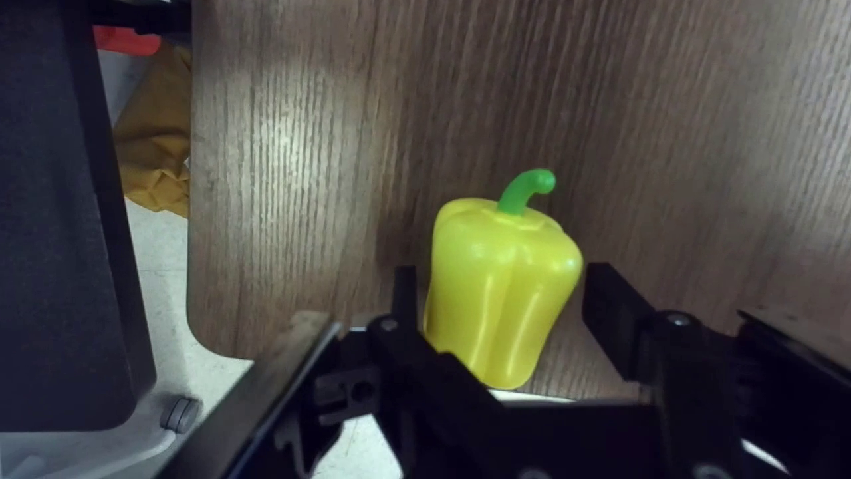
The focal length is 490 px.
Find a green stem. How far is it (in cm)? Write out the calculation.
Pixel: (533, 181)
Edges: (500, 211), (550, 171)
Apparent size = sqrt((550 - 500)^2 + (211 - 171)^2) = 64 px
True size ≈ 1.9 cm
Distance from the camera = focal length * true size / apparent size = 490 * 1.9 / 64 = 14.5 cm
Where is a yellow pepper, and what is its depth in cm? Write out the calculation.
Pixel: (506, 258)
Edges: (432, 269), (576, 284)
Apparent size = sqrt((576 - 432)^2 + (284 - 269)^2) = 145 px
True size ≈ 4.4 cm
Distance from the camera = focal length * true size / apparent size = 490 * 4.4 / 145 = 14.9 cm
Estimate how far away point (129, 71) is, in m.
0.719
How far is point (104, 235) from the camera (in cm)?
17.1
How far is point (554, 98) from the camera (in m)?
0.165
